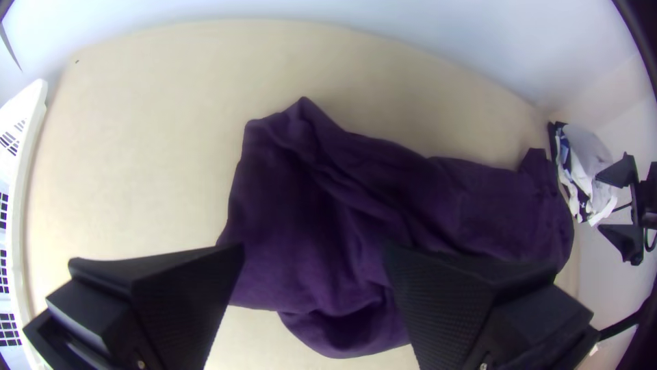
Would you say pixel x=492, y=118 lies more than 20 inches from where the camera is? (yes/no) no
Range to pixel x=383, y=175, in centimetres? It's 17.5 centimetres away.
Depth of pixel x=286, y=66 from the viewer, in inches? Maybe 8.1 inches.
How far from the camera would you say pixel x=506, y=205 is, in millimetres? Depth: 216 millimetres.
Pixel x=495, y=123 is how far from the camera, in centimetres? That's 28.4 centimetres.
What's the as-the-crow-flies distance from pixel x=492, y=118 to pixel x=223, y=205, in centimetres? About 39.6 centimetres.
